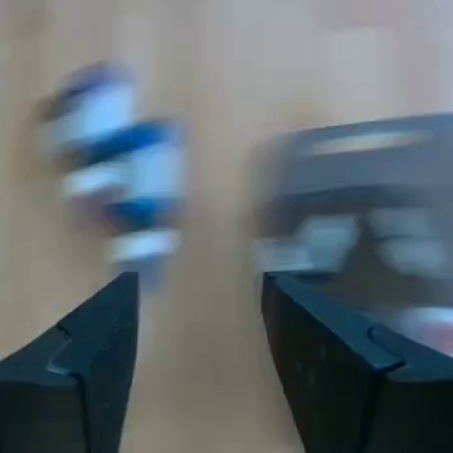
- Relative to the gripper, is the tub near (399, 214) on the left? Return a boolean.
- false
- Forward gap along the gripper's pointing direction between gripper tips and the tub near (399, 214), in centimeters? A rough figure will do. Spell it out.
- nineteen centimetres
